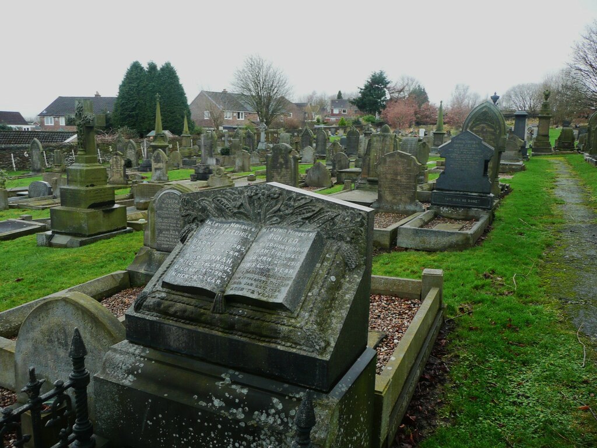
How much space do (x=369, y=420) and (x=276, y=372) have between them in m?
1.06

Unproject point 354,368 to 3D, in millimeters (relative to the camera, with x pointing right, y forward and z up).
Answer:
(412, 3287, -1067)

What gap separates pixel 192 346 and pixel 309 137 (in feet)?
113

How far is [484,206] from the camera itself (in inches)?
457

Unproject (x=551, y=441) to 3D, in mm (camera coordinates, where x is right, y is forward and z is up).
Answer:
(2198, 3857, -1889)

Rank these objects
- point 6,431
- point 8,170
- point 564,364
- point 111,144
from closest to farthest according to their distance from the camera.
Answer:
point 6,431, point 564,364, point 8,170, point 111,144

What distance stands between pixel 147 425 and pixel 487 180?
35.3ft

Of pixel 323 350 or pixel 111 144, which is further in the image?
pixel 111 144

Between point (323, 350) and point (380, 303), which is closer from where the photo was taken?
point (323, 350)

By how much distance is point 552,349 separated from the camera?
5324 mm

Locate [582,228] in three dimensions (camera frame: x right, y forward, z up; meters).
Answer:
(6.96, 10.91, -0.12)

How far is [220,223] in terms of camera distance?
150 inches

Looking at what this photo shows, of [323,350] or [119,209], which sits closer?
[323,350]

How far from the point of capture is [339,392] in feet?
9.68

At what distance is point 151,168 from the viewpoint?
92.3ft

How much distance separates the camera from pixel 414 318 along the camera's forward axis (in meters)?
5.49

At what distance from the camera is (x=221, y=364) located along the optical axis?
10.6 ft

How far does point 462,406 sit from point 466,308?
2393 mm

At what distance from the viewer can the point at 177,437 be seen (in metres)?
3.12

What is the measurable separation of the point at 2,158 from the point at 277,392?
114ft

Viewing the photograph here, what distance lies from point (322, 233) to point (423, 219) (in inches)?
333

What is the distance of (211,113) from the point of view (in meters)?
56.1

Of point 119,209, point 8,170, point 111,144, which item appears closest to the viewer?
point 119,209
